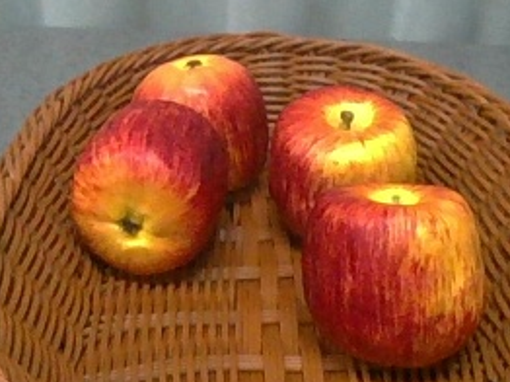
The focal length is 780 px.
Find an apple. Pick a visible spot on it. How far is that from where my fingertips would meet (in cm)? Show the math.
Where the fingertips would meet: pixel (275, 346), depth ≈ 10.2 cm
Apple: pixel (392, 264), depth ≈ 26.1 cm
Ahead = object depth - fingertip depth = 26.1 - 10.2 = 15.9 cm
Right of the fingertips ≈ 5.3 cm
Down from the fingertips ≈ 0.6 cm
Straight-line distance = √(ahead² + right² + down²) = √(15.9² + 5.3² + 0.6²) = 16.8 cm
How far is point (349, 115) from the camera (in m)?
0.35
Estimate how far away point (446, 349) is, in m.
0.27
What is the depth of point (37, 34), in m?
0.66
